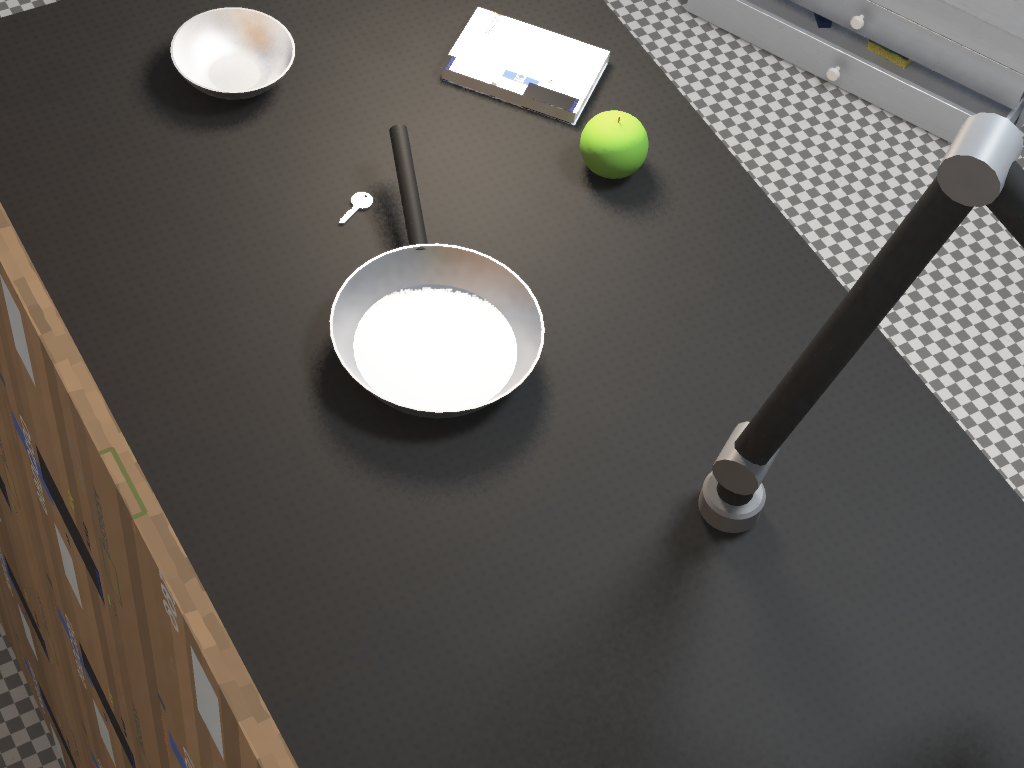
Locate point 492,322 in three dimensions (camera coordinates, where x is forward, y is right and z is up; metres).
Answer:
(2.048, -0.022, 0.071)

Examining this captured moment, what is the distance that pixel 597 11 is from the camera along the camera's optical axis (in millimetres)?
2387

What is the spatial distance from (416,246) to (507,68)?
34.7cm

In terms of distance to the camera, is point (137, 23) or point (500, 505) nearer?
point (500, 505)

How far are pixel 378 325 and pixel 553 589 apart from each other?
38.7 cm

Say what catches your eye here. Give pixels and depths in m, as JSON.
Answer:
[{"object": "pan", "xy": [434, 319], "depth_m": 2.043}, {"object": "book", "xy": [525, 65], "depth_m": 2.281}]

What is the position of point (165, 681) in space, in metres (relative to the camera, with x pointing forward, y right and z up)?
(1.323, -0.258, -0.221)

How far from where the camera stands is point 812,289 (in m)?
2.127

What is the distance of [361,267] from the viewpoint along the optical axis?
2026mm

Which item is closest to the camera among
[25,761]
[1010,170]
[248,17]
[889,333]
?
[1010,170]

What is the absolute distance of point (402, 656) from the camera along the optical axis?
1.787 m

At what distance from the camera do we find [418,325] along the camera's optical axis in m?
2.035

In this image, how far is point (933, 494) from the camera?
1.964 metres

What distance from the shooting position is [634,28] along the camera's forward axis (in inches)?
147.14

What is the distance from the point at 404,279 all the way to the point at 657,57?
5.816 ft

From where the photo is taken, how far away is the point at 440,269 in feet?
6.781

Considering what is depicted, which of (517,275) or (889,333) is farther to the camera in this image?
(889,333)

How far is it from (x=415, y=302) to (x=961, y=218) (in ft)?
2.504
